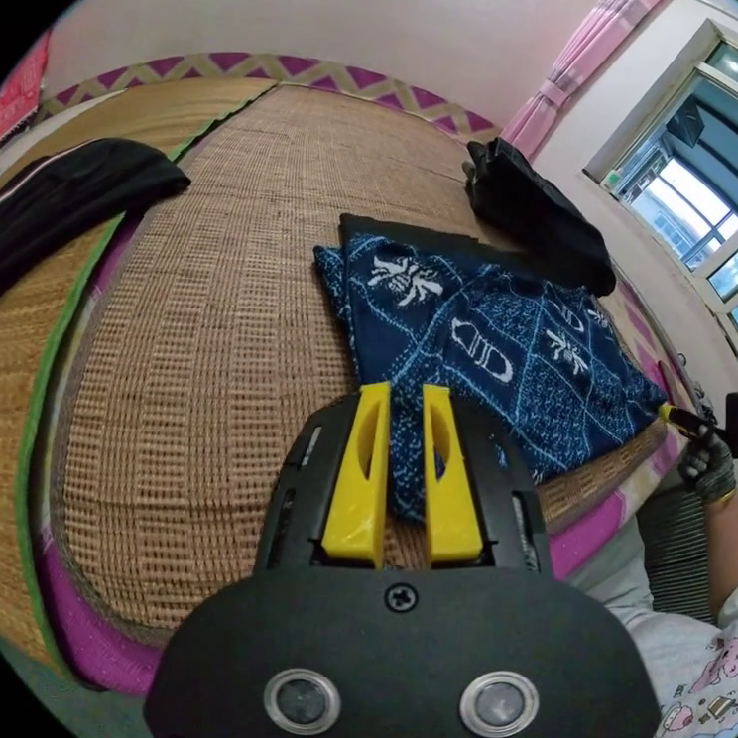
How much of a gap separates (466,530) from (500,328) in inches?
10.19

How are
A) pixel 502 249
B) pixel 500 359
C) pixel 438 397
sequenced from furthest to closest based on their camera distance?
pixel 502 249
pixel 500 359
pixel 438 397

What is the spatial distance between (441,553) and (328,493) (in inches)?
1.38

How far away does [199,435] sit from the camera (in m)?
0.171

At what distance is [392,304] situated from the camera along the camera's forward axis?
0.240 metres

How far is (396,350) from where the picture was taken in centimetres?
21.6

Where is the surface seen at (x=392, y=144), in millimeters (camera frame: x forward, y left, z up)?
(704, -45, 693)

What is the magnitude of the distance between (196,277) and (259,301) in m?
0.077

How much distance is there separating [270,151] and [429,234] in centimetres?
37.3

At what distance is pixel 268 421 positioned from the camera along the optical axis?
0.630 feet

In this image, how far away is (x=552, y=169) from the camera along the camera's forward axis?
4.049 feet

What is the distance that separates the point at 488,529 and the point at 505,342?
24.4 centimetres

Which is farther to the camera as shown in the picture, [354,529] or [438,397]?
[438,397]

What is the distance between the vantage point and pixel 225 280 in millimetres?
253

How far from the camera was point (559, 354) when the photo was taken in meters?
0.282

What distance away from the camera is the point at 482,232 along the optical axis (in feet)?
1.615

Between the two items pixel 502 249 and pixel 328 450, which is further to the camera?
pixel 502 249

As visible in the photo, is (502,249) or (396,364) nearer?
(396,364)

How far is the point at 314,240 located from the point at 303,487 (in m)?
0.314

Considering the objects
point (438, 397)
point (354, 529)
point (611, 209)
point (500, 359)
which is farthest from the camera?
point (611, 209)

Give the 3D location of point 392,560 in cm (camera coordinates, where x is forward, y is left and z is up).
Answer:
(15.6, -1.1, -12.5)

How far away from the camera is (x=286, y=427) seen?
194 millimetres

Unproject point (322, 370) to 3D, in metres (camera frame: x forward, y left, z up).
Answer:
(0.229, 0.038, -0.001)
